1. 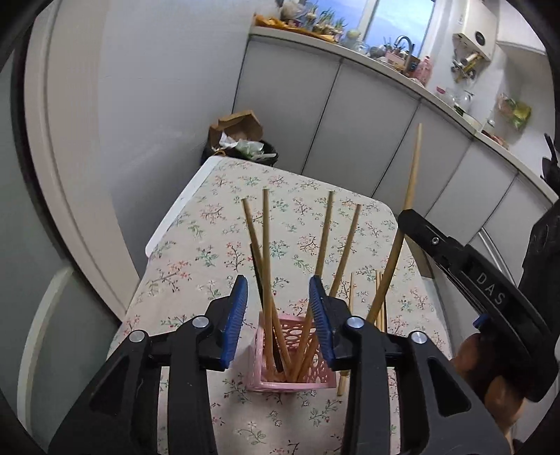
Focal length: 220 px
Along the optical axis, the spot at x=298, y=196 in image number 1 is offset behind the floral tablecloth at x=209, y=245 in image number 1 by 17.7 cm.
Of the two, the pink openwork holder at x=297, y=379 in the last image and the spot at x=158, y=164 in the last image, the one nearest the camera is the pink openwork holder at x=297, y=379 in the last image.
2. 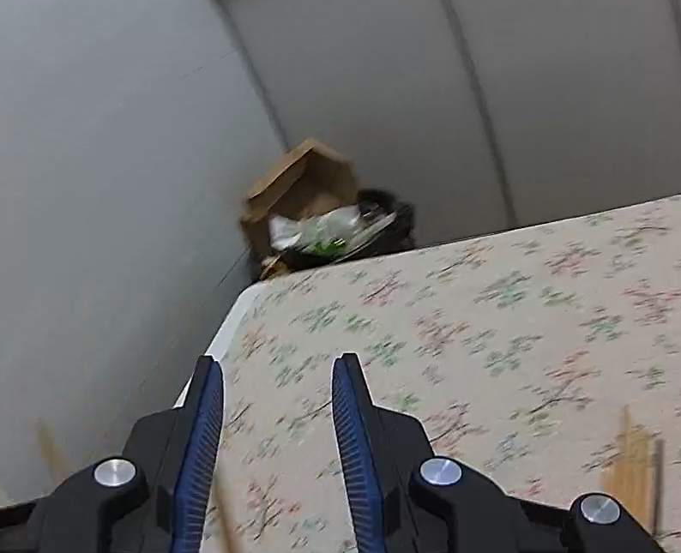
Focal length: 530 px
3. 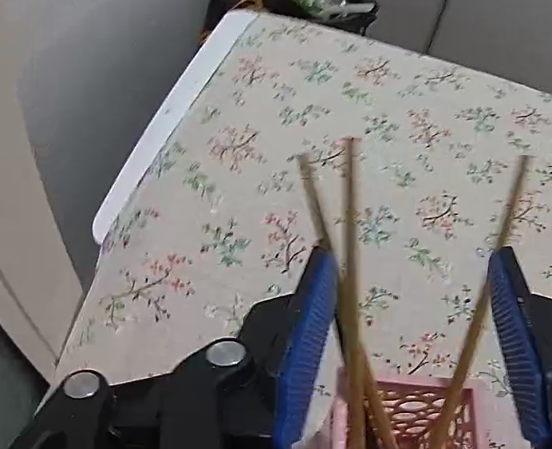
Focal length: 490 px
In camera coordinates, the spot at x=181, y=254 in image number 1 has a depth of 32.4 cm.
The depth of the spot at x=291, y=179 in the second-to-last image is 87.8 cm.
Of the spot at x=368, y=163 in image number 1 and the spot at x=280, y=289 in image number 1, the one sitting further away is the spot at x=368, y=163 in image number 1.
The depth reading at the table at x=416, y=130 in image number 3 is 50.6 cm.
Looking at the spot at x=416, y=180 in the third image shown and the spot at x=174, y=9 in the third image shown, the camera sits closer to the spot at x=416, y=180 in the third image shown.
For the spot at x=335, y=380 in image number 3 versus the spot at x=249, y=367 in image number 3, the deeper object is the spot at x=335, y=380 in image number 3.
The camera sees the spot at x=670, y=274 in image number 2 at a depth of 41.5 cm.
